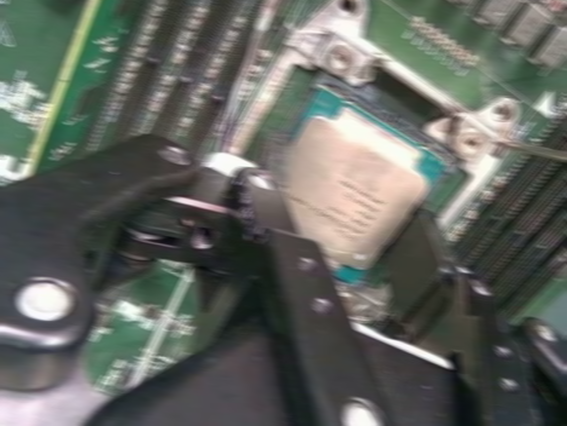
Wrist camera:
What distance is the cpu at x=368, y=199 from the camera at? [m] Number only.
0.148
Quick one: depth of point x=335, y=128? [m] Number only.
0.139
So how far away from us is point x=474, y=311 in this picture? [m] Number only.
0.104
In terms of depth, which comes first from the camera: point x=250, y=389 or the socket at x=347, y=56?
point x=250, y=389
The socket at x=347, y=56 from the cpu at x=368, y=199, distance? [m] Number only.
0.043
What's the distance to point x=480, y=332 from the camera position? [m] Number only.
0.095
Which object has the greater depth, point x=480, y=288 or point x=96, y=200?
point x=480, y=288
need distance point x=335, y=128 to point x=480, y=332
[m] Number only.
0.071
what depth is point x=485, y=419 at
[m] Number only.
0.072
